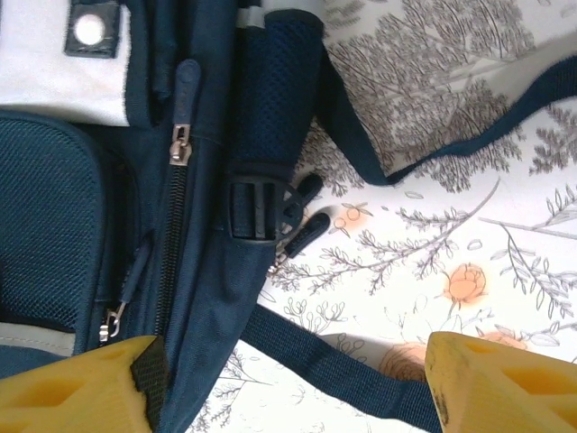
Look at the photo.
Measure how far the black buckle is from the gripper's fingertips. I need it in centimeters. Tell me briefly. 8.4 cm, roughly.
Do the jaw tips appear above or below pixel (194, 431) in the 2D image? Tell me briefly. The jaw tips appear above pixel (194, 431) in the 2D image.
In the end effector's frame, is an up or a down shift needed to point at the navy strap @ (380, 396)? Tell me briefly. It's down.
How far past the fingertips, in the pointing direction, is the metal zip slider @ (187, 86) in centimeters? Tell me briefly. Roughly 9.9 cm ahead of the tips.
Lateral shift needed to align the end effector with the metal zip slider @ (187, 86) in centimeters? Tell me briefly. Just about 4.7 cm to the left.
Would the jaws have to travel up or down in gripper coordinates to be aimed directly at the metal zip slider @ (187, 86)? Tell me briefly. Move the gripper up.
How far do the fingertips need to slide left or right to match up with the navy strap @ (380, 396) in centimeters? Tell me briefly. 4.5 cm to the right or so.
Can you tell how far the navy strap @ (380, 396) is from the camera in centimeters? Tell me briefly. Depth: 18.0 cm.
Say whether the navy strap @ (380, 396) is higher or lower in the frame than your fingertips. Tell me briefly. The navy strap @ (380, 396) is lower in the frame.
